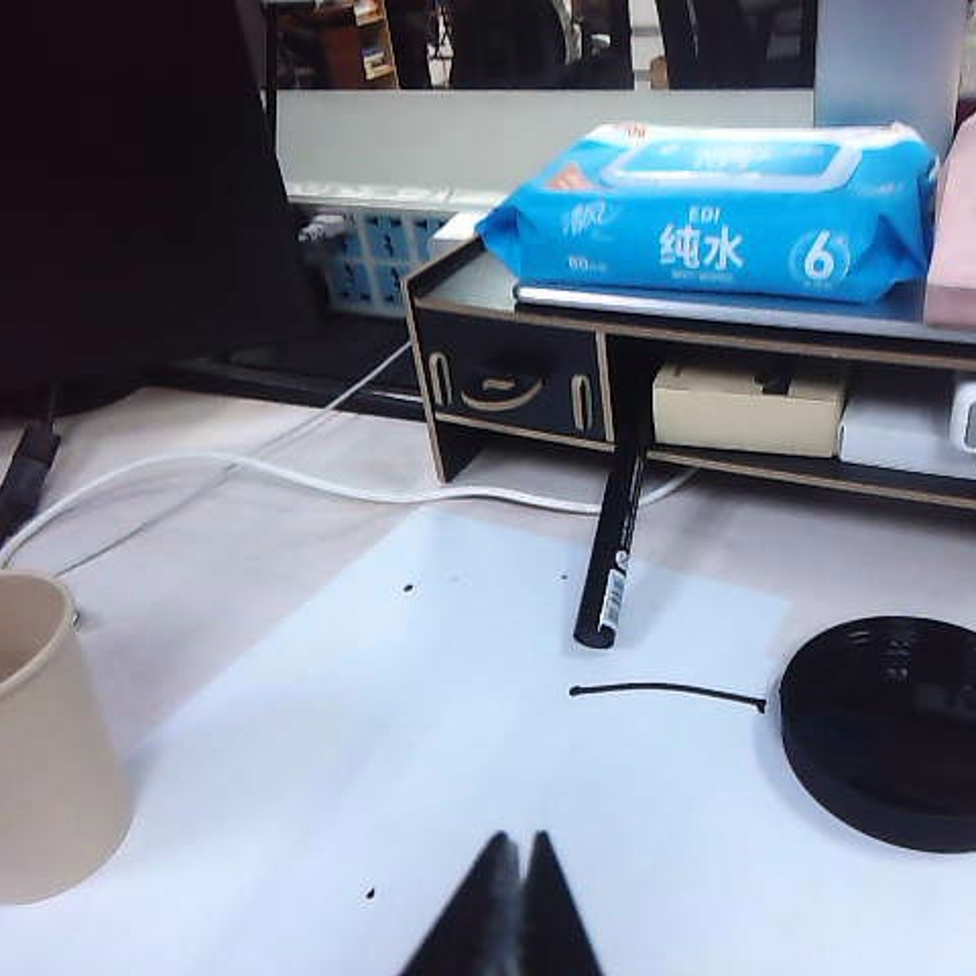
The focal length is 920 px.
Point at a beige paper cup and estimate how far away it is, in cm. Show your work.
Position in the image: (43, 798)
Opposite edges: (37, 575), (44, 896)
Size in the image = √((44 − 37)² + (896 − 575)²) = 321 px
Real size ≈ 10.8 cm
Depth = focal length × real size / size in the image = 920 × 10.8 / 321 = 31.0 cm
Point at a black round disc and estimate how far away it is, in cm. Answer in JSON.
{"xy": [924, 733], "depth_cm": 34.2}
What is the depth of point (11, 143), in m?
0.487
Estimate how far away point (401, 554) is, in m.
0.470
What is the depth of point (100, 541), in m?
0.496
